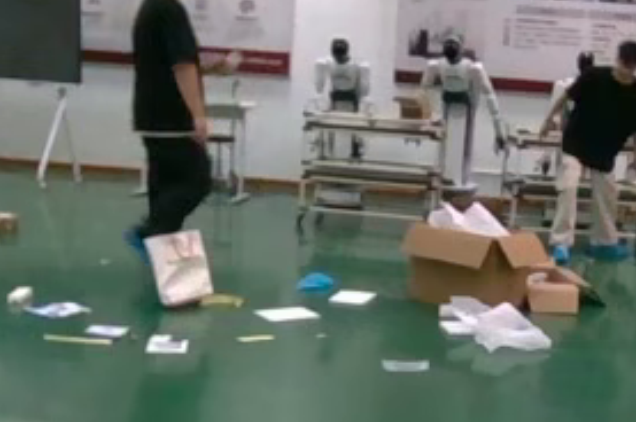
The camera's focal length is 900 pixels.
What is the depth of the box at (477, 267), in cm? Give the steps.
True size ≈ 58.5 cm
Edge pixels: (410, 262), (532, 272)
Apparent size = √((532 − 410)² + (272 − 262)²) = 122 px
Distance = focal length × true size / apparent size = 900 × 58.5 / 122 = 431.6 cm
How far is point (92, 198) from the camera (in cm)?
618.4
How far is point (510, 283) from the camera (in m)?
4.265
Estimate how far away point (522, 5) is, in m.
6.397
